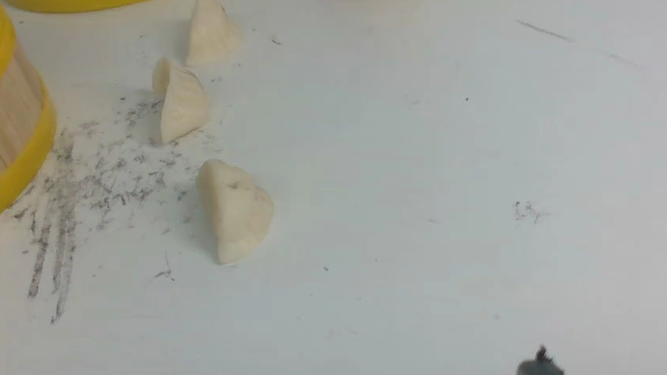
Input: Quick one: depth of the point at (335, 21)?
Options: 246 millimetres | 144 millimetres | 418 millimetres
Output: 418 millimetres
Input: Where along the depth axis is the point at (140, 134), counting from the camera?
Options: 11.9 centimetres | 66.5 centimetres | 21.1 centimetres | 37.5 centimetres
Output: 37.5 centimetres
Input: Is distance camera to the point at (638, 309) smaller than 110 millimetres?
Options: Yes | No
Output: No
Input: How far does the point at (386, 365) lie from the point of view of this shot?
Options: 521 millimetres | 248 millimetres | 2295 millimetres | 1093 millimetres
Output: 248 millimetres
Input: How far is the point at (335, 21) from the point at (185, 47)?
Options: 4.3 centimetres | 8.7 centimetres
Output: 8.7 centimetres
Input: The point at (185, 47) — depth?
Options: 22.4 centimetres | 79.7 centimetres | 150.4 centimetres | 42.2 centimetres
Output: 42.2 centimetres
